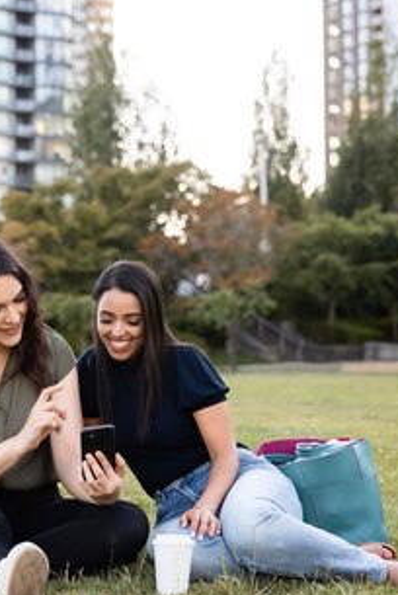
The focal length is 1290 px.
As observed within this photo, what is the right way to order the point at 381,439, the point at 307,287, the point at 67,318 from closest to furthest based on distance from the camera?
the point at 381,439 < the point at 67,318 < the point at 307,287

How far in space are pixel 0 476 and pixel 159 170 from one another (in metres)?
38.8

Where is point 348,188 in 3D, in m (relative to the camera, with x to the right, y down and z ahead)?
(6.39, -4.69, 55.56)

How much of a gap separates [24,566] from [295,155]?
54.0 m

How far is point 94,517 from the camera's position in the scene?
5.03 metres

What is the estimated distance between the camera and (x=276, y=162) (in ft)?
187

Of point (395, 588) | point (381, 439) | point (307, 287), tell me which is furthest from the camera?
point (307, 287)

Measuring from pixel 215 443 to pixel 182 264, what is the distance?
3734 centimetres

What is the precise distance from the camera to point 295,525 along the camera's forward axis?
15.8ft

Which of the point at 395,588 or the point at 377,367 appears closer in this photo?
the point at 395,588

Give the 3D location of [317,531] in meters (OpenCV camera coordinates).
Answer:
(0.44, 0.86, 4.84)

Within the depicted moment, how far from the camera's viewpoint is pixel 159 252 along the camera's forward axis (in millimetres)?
42019

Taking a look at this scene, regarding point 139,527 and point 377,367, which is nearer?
point 139,527

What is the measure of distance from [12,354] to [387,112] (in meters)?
55.4

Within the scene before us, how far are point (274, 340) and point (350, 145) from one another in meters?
12.8

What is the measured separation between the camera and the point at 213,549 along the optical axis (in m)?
4.95

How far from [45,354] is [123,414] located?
16.8 inches

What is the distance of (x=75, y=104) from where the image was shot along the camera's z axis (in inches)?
2358

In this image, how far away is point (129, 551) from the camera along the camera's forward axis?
17.0 feet

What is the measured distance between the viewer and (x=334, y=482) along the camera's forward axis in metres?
5.27

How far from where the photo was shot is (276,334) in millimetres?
47358

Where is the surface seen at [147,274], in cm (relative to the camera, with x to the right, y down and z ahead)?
(-20, -9, 507)

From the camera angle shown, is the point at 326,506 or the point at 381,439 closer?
the point at 326,506
